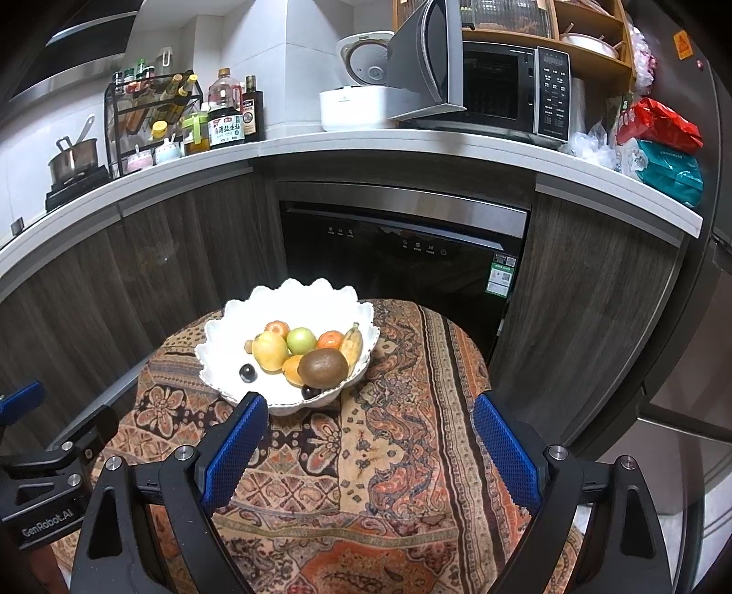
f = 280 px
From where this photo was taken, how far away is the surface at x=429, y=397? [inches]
15.1

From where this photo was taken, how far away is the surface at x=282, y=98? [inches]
25.8

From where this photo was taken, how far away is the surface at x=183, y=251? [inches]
20.7

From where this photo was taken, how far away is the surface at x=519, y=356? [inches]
22.0

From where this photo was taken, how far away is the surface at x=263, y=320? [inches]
19.4

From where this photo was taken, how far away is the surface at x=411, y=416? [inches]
14.2

